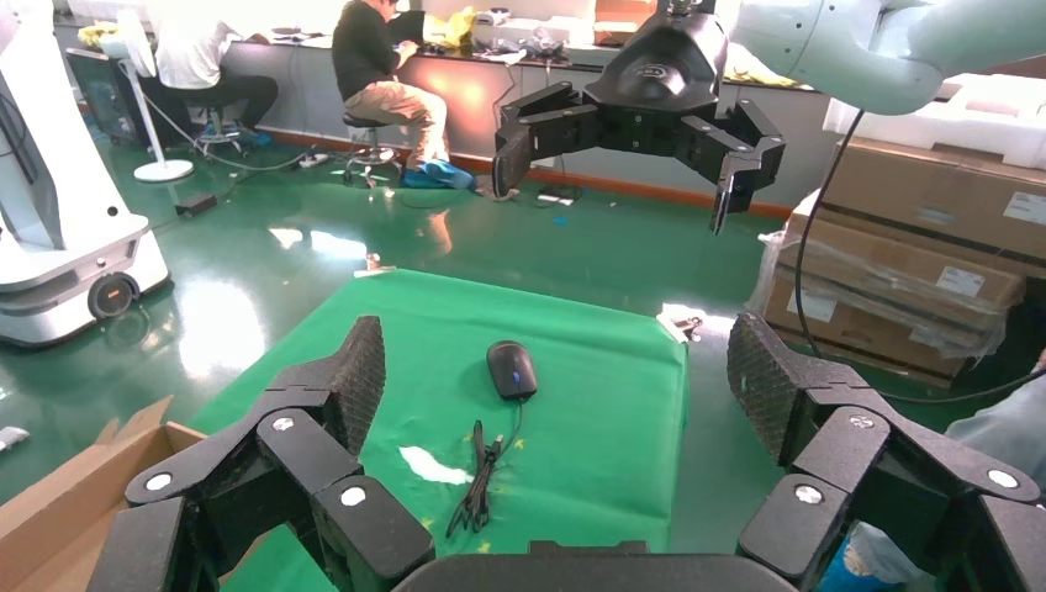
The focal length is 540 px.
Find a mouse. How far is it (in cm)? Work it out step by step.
Position in the image: (511, 369)
Endpoints: (491, 377), (533, 365)
Span in the image = √((533 − 491)² + (377 − 365)²) = 44 px
Actual span ≈ 5.8 cm
Distance from the camera = focal length × actual span / span in the image = 540 × 5.8 / 44 = 71.2 cm
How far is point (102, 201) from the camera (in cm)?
205.9
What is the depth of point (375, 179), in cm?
352.9
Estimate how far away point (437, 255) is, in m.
2.71
